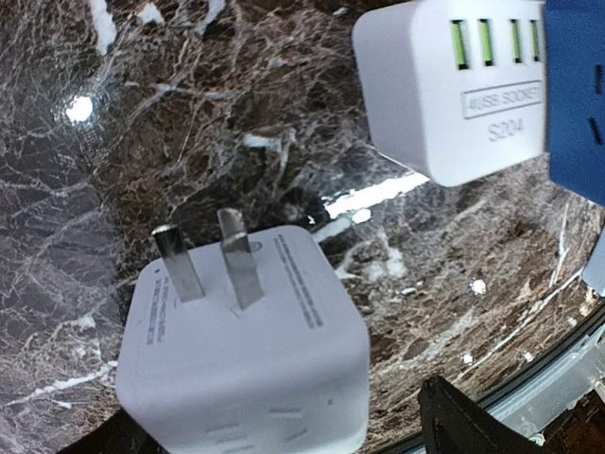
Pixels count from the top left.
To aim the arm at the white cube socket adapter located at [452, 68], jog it 3 centimeters right and 10 centimeters up.
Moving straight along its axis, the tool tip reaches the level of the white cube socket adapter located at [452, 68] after 1 centimeter.
